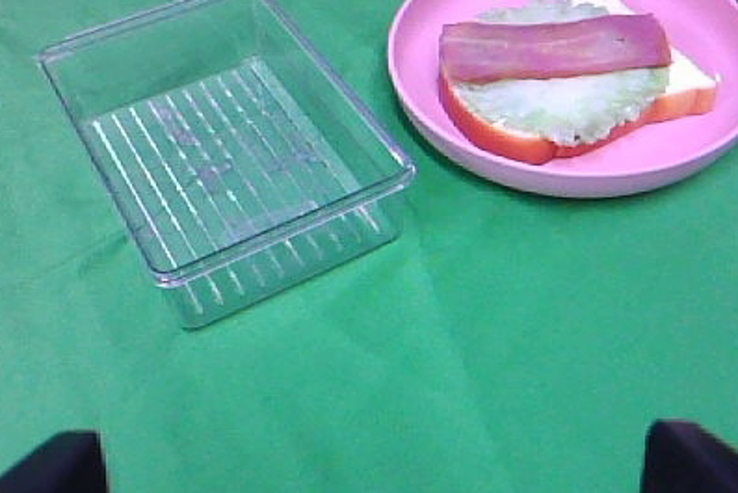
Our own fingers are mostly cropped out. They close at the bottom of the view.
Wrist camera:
Estimate depth: the bread slice located at x=690, y=93. Give it in mm.
Answer:
Roughly 505 mm.
Give me the fingertip distance to the bacon strip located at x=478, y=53. Give it in mm.
Answer:
Roughly 421 mm.
Relative to the gripper, is the bread slice located at x=690, y=93 on the left? Yes or no?
Answer:
No.
